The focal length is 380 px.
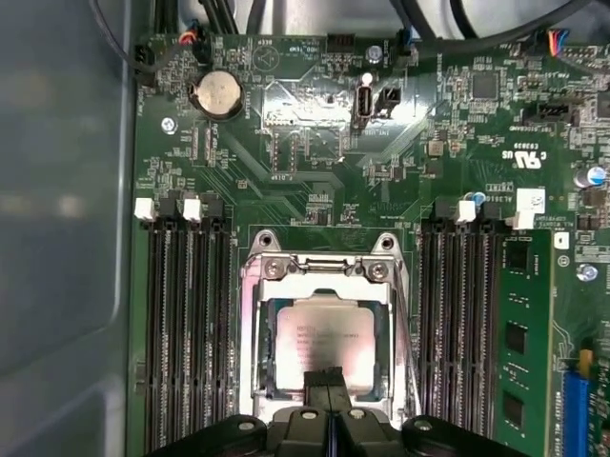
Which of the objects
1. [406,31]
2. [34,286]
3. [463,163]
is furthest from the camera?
[463,163]

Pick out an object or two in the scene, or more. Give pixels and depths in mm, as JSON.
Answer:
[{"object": "cpu", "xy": [330, 333], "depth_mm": 166}, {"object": "cover", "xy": [254, 324], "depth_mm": 172}]

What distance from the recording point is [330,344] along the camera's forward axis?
0.543 ft

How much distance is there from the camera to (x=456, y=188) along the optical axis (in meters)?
0.174

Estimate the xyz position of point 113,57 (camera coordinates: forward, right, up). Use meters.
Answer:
(0.160, -0.081, 0.075)

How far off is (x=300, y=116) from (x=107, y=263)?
10.7 cm

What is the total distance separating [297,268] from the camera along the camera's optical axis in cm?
16.9

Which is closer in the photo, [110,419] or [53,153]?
[53,153]

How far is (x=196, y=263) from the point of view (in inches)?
6.74

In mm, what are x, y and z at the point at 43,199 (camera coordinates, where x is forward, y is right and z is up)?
(120, -83, 11)

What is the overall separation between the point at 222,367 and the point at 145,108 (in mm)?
126

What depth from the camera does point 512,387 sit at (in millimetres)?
156

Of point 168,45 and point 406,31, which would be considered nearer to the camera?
point 406,31

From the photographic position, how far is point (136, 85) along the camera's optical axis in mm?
176

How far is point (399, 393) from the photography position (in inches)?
6.74

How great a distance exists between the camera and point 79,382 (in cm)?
14.2

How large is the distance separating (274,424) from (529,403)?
106 millimetres

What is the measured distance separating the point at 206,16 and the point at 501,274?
0.189 metres
